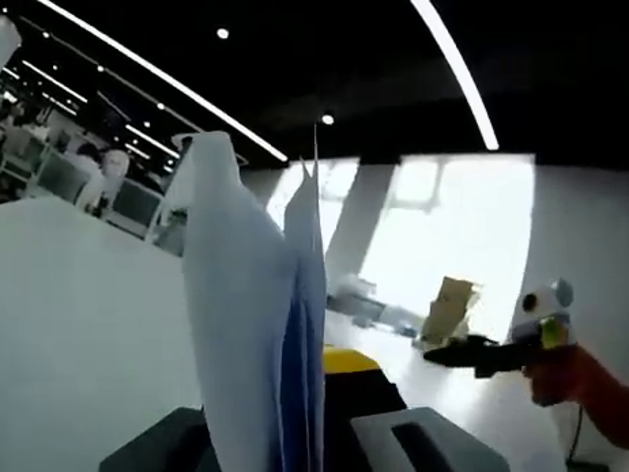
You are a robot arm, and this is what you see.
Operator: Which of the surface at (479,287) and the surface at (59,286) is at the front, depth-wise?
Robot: the surface at (59,286)
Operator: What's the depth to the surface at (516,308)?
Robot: 196 cm
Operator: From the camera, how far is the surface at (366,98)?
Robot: 297 cm
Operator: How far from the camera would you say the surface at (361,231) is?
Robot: 350 cm
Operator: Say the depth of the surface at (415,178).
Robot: 323 cm
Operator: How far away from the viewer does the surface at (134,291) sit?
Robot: 35 cm
